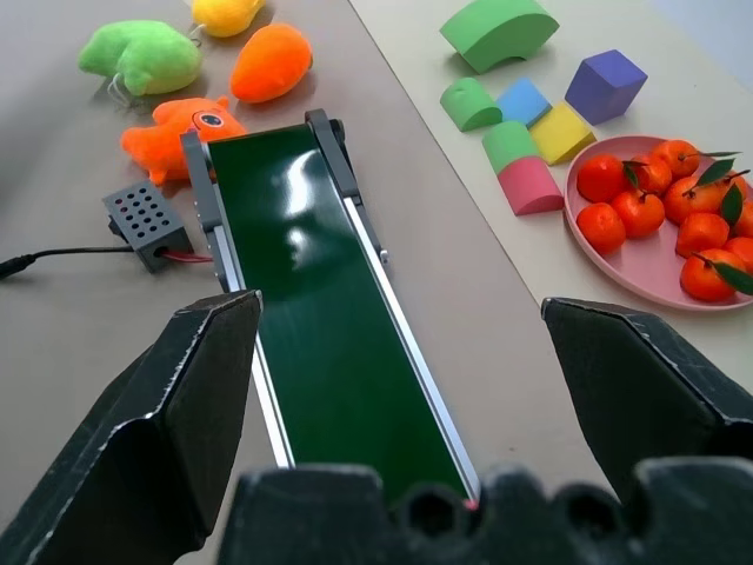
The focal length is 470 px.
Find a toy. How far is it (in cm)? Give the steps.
Position in the image: (275, 59)
Endpoints: (247, 44), (291, 88)
Apparent size = sqrt((291 - 247)^2 + (88 - 44)^2) = 62 px
True size: about 5.9 cm
Distance = focal length * true size / apparent size = 470 * 5.9 / 62 = 44.7 cm
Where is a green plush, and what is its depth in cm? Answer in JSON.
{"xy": [155, 59], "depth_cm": 41.4}
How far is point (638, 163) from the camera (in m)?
0.395
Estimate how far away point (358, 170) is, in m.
0.422
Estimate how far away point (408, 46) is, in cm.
53.0
